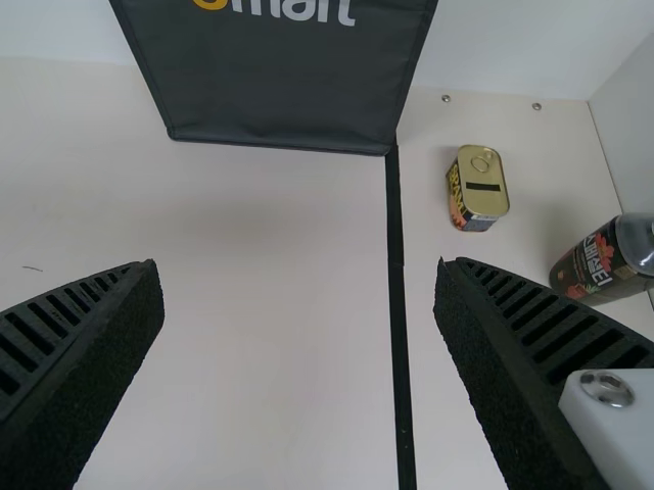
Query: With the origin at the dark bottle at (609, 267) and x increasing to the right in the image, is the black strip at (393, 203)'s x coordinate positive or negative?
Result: Negative.
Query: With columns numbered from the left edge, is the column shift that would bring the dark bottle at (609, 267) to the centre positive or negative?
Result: Negative.
